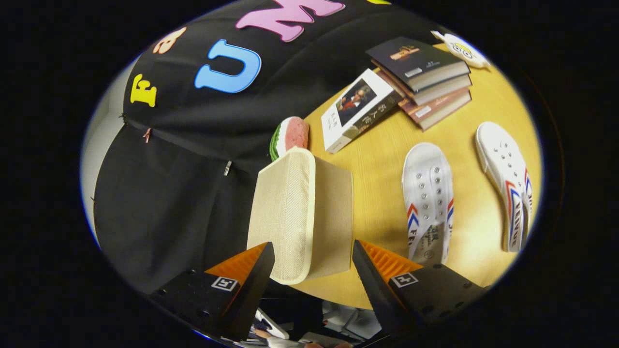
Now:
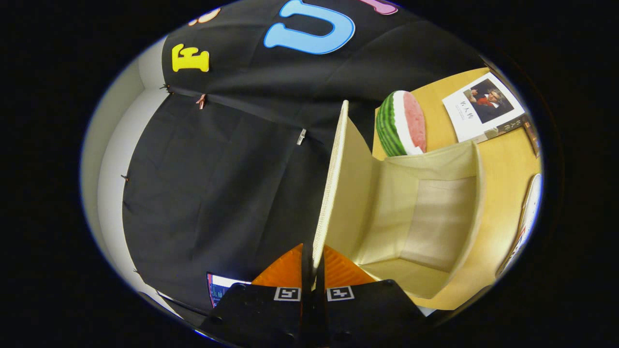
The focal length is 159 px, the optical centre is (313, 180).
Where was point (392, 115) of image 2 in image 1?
[277, 140]
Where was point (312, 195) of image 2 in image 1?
[240, 219]
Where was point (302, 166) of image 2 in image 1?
[229, 193]
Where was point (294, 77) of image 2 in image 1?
[217, 115]
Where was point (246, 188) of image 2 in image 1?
[184, 214]
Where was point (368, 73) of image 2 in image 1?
[272, 106]
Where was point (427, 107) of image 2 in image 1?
[314, 125]
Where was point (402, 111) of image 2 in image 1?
[284, 136]
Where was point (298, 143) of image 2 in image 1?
[224, 174]
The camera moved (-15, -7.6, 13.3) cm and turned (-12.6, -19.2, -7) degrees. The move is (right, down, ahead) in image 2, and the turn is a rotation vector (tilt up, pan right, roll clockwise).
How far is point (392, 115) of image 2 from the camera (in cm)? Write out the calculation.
Same point in image 1: (277, 140)
Lens distortion: too large to triangulate
Depth ≈ 37.5 cm
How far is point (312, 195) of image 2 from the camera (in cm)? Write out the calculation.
Same point in image 1: (240, 219)
Lens distortion: too large to triangulate
Depth ≈ 96.6 cm
